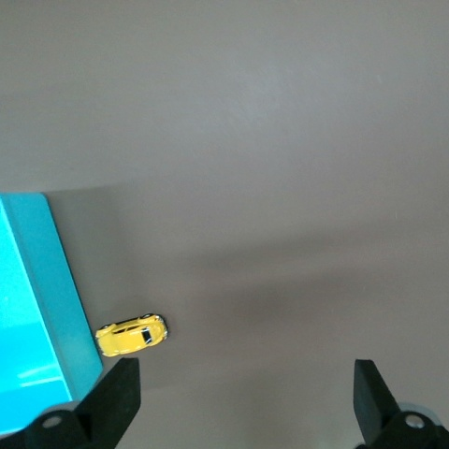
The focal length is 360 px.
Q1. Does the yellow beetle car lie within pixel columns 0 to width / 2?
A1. yes

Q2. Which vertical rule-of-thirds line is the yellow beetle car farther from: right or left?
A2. right

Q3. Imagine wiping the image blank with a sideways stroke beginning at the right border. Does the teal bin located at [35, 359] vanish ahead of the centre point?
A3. no

